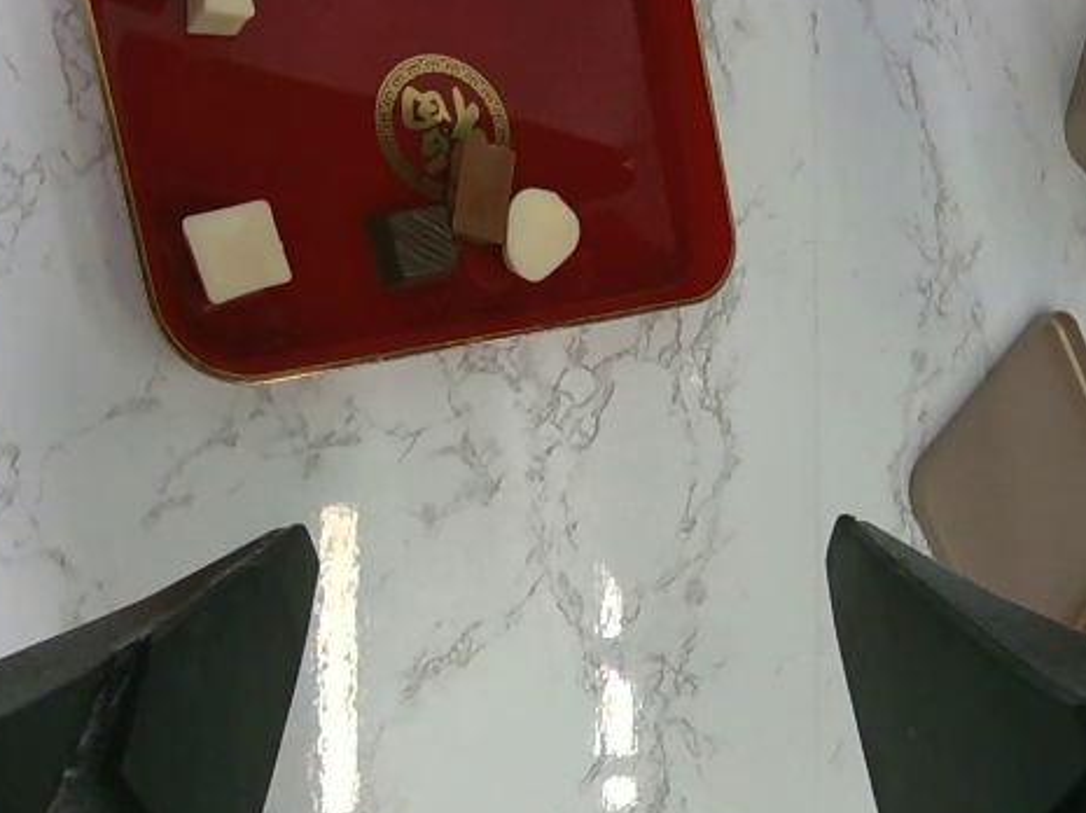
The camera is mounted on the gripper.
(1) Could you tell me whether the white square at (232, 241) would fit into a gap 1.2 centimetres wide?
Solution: No.
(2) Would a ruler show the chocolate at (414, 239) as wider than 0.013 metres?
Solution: Yes.
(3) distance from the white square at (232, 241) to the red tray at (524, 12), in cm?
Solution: 16.1
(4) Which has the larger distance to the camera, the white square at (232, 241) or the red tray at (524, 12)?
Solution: red tray
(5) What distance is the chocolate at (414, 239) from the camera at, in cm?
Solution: 32.2
